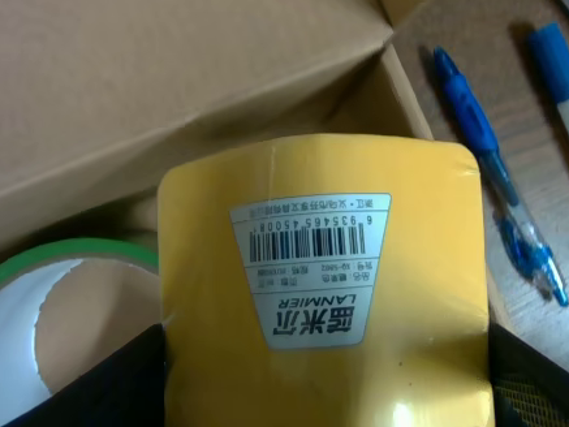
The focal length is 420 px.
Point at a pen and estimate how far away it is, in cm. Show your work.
Position in the image: (529, 251)
Edges: (434, 55), (550, 295)
Span in pixels = √((550 - 434)² + (295 - 55)²) = 267 px
True span ≈ 13.7 cm
Depth = focal length · true span / span in pixels = 420 · 13.7 / 267 = 21.6 cm
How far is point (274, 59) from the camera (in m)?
0.095
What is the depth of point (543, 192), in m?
0.221
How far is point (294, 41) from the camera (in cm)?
9.5
